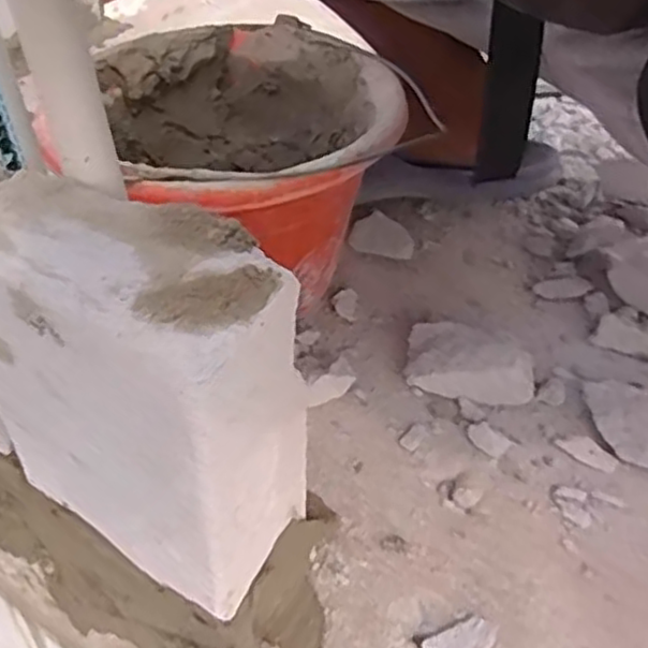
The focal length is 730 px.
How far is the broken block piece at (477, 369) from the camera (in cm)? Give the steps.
Endpoints: (407, 351), (534, 376)
Actual size ≈ 8.2 cm
Size in pixels = √((534 − 407)² + (376 − 351)²) = 129 px
Depth = focal length × actual size / size in pixels = 730 × 8.2 / 129 = 46.4 cm
